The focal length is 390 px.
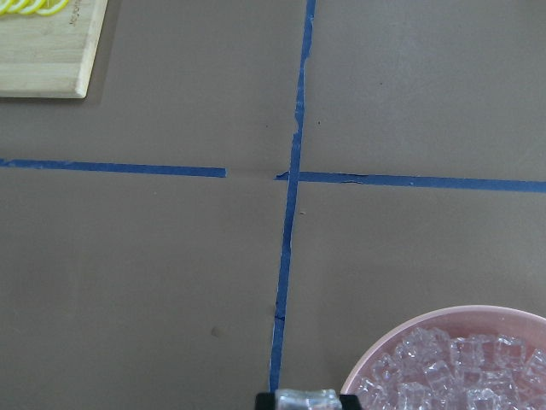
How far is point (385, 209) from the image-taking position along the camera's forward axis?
37.8 cm

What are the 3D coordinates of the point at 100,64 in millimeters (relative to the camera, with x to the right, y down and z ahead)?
(-209, -168, 475)

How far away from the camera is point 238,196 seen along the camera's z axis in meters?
0.41

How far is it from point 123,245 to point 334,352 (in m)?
0.24

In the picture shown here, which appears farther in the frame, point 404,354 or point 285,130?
point 285,130

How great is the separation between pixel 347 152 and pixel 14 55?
42.1 centimetres

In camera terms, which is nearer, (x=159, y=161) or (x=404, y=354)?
(x=404, y=354)

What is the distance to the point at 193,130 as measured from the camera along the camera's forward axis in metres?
0.43

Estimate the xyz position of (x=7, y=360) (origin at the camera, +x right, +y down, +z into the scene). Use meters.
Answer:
(-0.283, 0.166, 0.417)

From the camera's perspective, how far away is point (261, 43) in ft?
1.44

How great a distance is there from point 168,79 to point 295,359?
13.00 inches

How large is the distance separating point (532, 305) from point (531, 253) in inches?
1.77

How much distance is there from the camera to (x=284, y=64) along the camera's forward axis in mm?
429

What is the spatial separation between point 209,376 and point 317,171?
224mm

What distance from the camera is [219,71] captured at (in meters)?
0.44

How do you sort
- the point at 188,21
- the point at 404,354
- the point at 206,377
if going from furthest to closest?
the point at 188,21, the point at 206,377, the point at 404,354

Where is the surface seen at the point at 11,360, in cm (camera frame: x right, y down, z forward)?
(-27.8, 16.6, 41.6)

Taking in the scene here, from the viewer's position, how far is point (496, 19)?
0.40m

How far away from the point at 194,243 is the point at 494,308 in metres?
0.27

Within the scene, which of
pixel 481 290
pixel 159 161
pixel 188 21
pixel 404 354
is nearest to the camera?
pixel 404 354

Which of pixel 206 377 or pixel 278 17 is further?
pixel 278 17

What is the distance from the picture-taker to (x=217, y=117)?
43.0 centimetres

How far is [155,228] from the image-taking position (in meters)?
0.42
